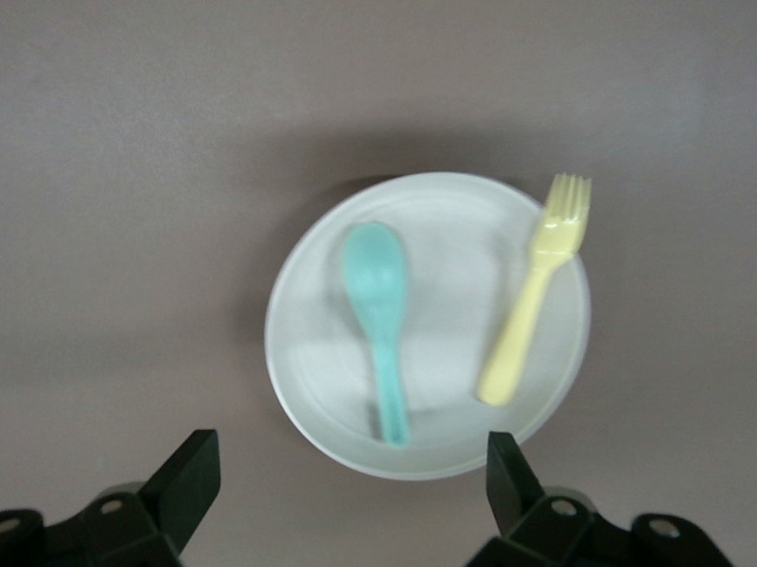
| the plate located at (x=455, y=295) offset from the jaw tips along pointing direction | 13.0 centimeters |
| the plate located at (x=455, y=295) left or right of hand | right |
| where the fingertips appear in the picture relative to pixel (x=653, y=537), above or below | above |
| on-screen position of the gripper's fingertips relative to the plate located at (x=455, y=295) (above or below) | below |
